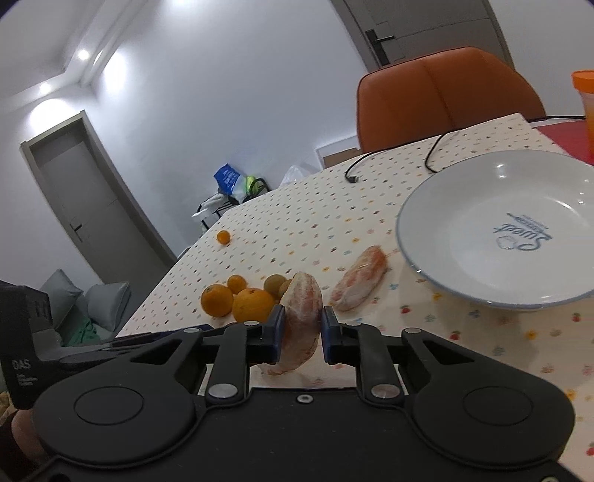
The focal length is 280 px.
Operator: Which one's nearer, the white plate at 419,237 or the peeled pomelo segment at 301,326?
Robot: the peeled pomelo segment
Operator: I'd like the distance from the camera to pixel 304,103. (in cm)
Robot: 154.3 centimeters
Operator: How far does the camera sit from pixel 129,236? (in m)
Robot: 2.354 meters
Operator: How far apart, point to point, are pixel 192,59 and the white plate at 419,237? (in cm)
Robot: 205.4 centimeters
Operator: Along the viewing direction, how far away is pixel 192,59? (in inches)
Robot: 59.6 inches
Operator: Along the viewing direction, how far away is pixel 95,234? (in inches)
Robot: 79.9 inches
